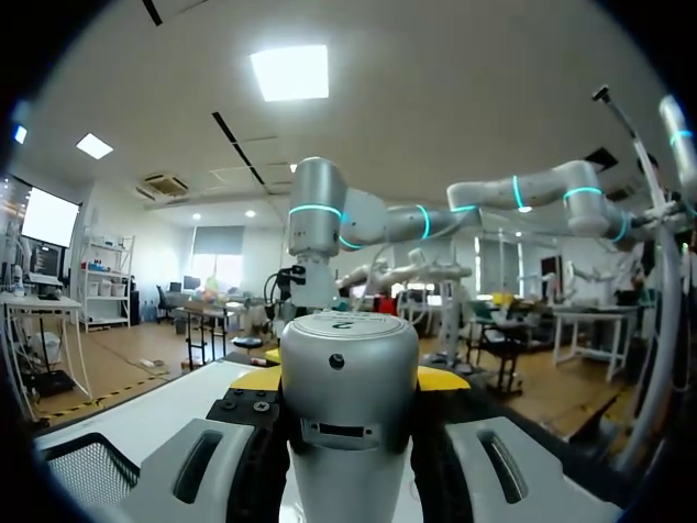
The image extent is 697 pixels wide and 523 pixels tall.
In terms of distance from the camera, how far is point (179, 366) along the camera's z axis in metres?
1.93

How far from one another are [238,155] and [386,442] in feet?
10.55

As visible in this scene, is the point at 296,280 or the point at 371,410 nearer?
the point at 371,410

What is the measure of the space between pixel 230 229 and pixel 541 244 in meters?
7.21

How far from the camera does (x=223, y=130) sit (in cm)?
198.4

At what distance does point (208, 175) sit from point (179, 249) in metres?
2.96

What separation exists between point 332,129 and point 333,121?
0.13 m

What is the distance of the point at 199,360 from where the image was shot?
201.4cm

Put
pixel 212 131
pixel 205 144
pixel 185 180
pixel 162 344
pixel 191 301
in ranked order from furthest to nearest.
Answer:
pixel 185 180 → pixel 162 344 → pixel 205 144 → pixel 212 131 → pixel 191 301

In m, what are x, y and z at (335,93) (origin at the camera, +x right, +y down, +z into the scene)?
(-0.120, -1.477, 1.661)

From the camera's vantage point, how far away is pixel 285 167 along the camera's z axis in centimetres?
298.0

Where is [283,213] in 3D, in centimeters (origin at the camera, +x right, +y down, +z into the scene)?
(-130.8, -96.0, 447.2)

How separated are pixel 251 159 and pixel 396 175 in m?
2.02

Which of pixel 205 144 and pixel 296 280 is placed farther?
pixel 205 144

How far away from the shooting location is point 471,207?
24.30 inches

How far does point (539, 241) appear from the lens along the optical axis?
153.99 inches

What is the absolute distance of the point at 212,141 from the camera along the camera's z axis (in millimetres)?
2155

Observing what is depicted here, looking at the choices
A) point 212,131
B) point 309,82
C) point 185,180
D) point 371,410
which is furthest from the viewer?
point 185,180

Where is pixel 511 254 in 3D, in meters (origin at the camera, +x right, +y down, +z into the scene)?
(3.569, -0.184, 4.203)

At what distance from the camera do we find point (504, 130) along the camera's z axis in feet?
5.74

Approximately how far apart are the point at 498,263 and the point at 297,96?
15.809 feet

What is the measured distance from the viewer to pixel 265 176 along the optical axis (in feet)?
10.45
